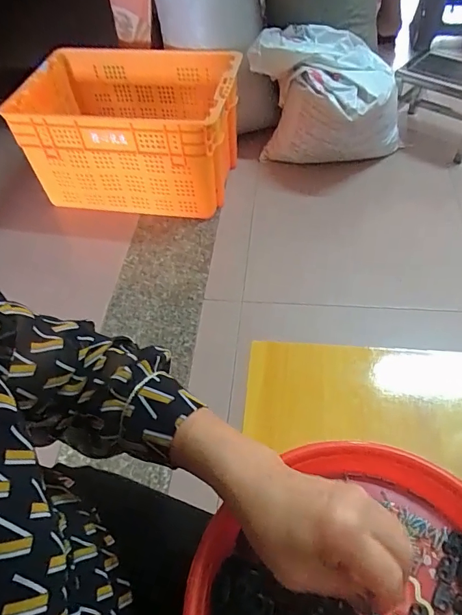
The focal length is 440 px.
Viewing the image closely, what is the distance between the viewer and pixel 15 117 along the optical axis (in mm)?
1176

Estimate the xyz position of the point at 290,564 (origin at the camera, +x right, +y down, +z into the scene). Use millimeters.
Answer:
(35, 152, 252)

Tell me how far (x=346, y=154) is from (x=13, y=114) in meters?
0.959

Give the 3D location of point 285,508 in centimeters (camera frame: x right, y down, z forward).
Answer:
(3.3, 12.1, 25.8)

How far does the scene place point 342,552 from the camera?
240 millimetres

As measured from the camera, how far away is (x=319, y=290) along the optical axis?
1537mm

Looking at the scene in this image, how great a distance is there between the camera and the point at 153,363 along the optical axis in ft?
1.178

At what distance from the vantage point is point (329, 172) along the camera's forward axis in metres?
1.456

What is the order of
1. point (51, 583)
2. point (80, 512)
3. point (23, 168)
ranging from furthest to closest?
point (23, 168) → point (80, 512) → point (51, 583)

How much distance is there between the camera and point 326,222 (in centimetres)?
147.3

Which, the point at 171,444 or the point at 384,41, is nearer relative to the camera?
the point at 171,444

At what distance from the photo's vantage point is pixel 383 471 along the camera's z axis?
1.148 feet

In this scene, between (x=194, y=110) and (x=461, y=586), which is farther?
(x=194, y=110)

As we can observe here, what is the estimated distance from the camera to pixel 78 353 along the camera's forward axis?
346 millimetres

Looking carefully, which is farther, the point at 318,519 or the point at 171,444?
the point at 171,444

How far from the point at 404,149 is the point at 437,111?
17.7 cm

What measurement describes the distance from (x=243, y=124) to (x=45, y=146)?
0.681 m

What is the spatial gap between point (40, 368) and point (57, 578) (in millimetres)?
136

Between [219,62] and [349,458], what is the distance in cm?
127.4

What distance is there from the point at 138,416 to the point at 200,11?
4.178ft

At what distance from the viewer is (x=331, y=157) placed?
1.416 m

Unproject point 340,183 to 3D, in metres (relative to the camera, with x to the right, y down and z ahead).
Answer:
(0.359, -0.405, 1.446)

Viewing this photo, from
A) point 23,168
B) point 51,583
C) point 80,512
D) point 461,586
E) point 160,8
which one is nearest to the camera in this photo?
point 51,583
